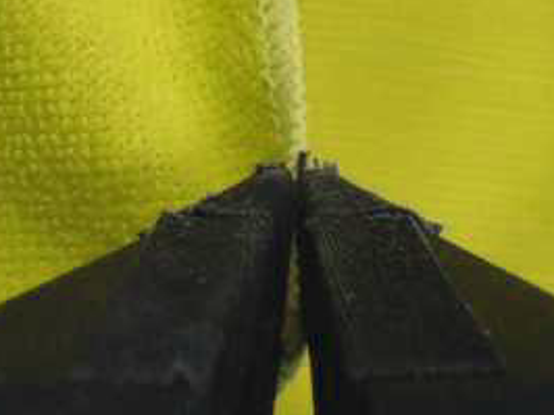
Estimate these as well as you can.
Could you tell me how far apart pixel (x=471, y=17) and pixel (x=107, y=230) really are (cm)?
About 6 centimeters
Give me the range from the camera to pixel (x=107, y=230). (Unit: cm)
About 17 centimeters
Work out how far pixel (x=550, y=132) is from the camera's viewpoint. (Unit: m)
About 0.19 meters
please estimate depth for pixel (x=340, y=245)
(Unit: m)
About 0.12 meters
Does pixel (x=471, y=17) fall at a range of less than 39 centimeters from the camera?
Yes
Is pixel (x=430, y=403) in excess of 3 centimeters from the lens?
Yes
